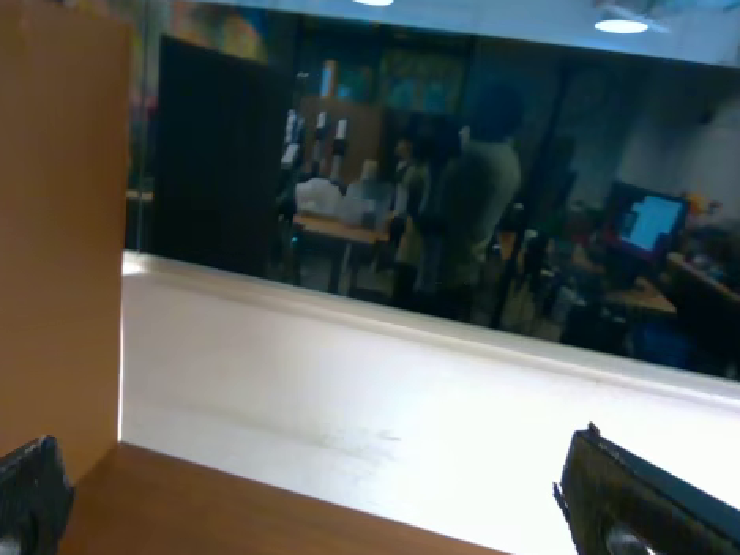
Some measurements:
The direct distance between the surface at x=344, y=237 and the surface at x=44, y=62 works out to 556 mm.
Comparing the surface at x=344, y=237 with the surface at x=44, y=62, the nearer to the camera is the surface at x=44, y=62.
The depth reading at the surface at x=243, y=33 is 909 mm.
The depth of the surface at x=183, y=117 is 851 mm.
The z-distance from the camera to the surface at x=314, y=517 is 911 mm.
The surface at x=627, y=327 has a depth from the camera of 907 mm.
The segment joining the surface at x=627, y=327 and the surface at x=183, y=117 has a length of 833 mm.
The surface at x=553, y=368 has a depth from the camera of 833 mm.
